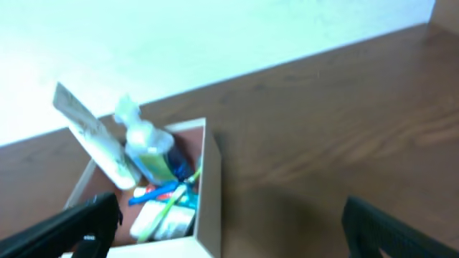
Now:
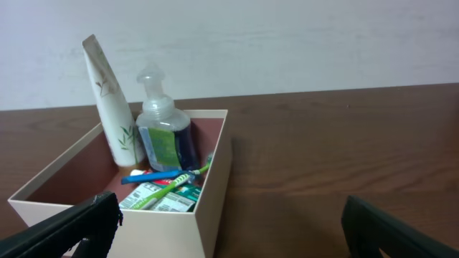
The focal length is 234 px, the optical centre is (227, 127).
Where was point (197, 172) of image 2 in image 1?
[192, 179]
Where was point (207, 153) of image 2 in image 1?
[196, 156]
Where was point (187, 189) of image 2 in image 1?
[187, 197]
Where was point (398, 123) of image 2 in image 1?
[365, 84]
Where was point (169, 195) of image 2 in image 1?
[172, 208]
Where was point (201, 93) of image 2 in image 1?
[177, 89]
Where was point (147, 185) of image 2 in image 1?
[152, 202]
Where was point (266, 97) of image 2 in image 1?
[241, 78]
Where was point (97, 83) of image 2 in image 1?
[79, 132]
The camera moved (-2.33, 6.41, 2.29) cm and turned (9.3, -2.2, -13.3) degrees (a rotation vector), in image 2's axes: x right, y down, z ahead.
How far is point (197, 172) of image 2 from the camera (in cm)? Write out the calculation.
Same point in image 1: (192, 179)
Lens distortion: small
Without the rotation = (192, 179) rotated by (-9.3, 2.2, 13.3) degrees = (184, 211)
Disparity in y = 211 - 172 = 39 px
Pixels from centre = 211 - 127 = 84 px
Depth = (focal length * move down - pixels from centre * move ahead) / disparity = (234 * 6.41 - 84 * 2.29) / 39 = (1499.94 - 192.36) / 39 = 1307.58 / 39 = 33.5 cm
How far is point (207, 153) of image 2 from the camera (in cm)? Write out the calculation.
Same point in image 1: (196, 156)
Lens distortion: small
Without the rotation = (196, 156) rotated by (-9.3, 2.2, 13.3) degrees = (194, 188)
Disparity in y = 188 - 153 = 35 px
Pixels from centre = 188 - 127 = 61 px
Depth = (focal length * move down - pixels from centre * move ahead) / disparity = (234 * 6.41 - 61 * 2.29) / 35 = (1499.94 - 139.69) / 35 = 1360.25 / 35 = 38.9 cm
